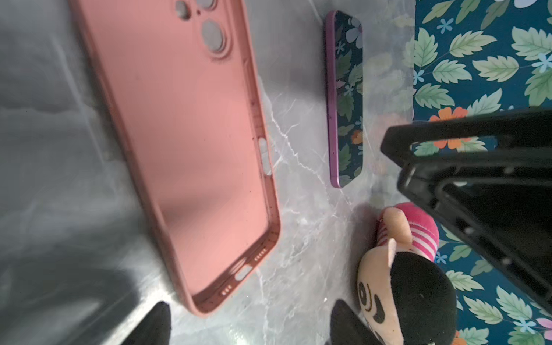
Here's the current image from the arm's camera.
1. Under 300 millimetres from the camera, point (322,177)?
yes
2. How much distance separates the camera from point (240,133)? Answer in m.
Its depth is about 0.14 metres.
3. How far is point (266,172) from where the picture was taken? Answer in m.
It's about 0.16 metres away.
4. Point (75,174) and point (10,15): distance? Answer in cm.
Roughly 5 centimetres.
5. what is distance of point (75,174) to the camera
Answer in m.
Its depth is about 0.08 metres.
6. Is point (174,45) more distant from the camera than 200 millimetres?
no
